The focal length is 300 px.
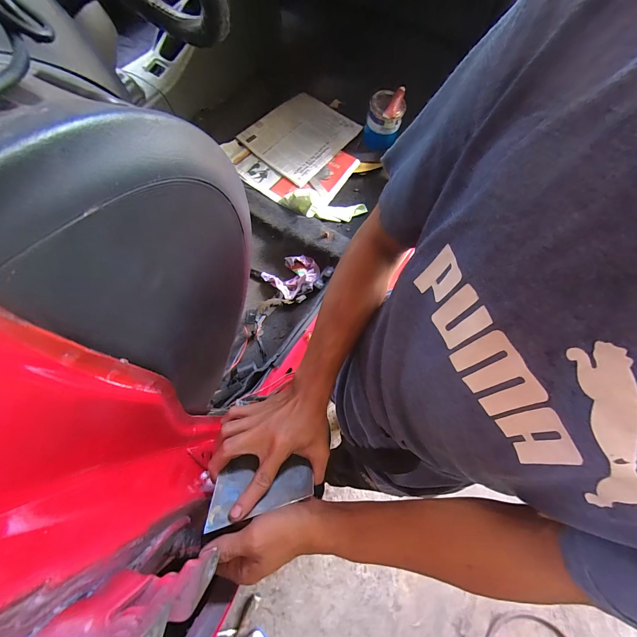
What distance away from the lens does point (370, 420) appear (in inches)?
15.38

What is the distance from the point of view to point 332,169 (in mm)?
953

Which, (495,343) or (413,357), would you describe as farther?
(413,357)

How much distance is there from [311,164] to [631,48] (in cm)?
91.5

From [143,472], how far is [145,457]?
0.018m

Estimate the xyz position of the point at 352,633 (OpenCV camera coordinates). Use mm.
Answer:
(118, 1081, 1014)

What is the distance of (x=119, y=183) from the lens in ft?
0.466

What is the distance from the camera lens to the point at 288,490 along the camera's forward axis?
303 millimetres

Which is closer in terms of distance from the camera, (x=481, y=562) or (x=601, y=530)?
(x=601, y=530)

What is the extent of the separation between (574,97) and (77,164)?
0.236 m

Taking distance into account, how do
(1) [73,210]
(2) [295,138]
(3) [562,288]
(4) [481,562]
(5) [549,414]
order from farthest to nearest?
(2) [295,138] → (4) [481,562] → (5) [549,414] → (3) [562,288] → (1) [73,210]

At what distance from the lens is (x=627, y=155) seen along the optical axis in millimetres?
130

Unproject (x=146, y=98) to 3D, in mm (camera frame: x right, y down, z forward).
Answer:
(-435, -555, 747)

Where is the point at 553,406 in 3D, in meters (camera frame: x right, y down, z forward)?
(0.144, 0.054, 0.181)

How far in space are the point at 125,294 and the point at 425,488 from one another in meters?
0.418

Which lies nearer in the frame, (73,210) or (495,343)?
(73,210)

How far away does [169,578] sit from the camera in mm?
185

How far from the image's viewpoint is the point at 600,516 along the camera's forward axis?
0.183 metres

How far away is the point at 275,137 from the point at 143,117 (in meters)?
0.971

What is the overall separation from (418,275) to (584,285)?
126 millimetres

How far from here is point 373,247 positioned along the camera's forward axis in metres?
0.343

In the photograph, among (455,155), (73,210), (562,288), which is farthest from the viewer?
(455,155)

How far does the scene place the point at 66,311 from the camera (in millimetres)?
147
